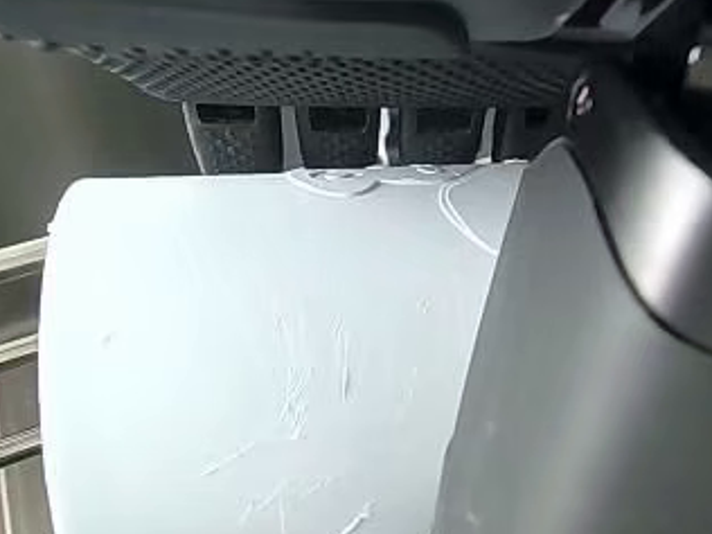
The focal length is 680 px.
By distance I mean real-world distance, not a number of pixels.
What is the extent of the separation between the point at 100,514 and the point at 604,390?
0.06 metres

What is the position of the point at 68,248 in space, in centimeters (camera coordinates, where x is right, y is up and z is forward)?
(-3.8, 0.3, 9.5)

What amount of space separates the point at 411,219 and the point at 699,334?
0.04 m

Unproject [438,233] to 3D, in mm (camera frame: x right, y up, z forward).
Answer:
(12, 5, 96)

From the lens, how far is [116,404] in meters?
0.09

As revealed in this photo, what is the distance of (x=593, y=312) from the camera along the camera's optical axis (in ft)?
0.22

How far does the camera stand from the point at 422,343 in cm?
9.2

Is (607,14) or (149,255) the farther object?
(149,255)

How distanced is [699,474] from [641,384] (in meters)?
0.01

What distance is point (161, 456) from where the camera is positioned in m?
0.09

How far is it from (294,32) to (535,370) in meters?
0.04

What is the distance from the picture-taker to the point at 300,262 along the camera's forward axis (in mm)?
94

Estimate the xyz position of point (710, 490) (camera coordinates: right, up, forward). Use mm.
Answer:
(37, -23, 70)

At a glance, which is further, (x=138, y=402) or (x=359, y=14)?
(x=138, y=402)

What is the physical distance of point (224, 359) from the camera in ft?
0.30

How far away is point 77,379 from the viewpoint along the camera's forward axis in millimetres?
91

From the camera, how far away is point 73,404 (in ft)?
0.30

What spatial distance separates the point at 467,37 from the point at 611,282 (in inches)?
1.10

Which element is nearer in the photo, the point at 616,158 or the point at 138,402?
the point at 616,158

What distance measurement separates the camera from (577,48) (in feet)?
0.22
